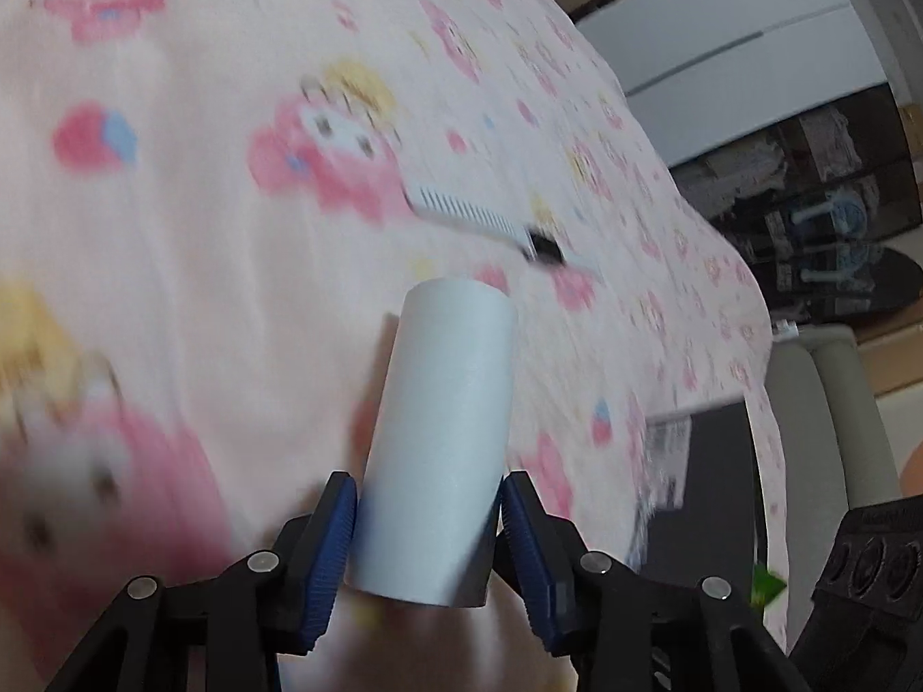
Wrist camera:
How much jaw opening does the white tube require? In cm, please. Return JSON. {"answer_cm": 3.9}
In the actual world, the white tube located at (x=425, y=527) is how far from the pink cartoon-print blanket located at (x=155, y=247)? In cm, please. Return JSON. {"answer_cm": 11.0}
